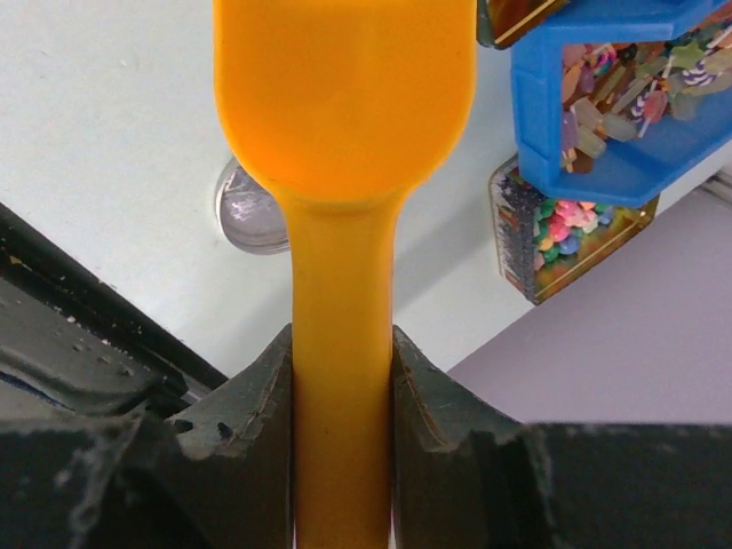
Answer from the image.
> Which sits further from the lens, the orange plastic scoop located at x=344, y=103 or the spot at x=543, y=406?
the spot at x=543, y=406
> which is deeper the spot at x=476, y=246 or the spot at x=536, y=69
the spot at x=476, y=246
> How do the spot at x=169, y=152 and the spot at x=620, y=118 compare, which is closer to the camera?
the spot at x=169, y=152
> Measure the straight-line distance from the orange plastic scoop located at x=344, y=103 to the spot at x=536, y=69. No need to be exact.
0.27 m
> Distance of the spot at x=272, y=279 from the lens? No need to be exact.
0.39 m
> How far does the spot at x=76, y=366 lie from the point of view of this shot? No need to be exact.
0.33 m
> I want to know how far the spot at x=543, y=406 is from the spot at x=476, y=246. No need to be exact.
0.30 m
